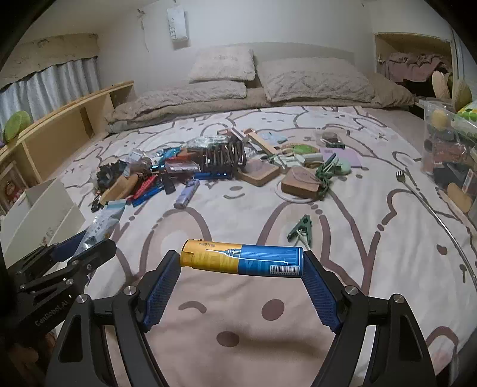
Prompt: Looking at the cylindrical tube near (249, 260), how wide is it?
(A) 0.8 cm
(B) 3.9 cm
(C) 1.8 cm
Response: (C) 1.8 cm

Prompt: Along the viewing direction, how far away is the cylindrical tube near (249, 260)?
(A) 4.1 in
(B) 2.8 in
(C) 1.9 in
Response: (A) 4.1 in

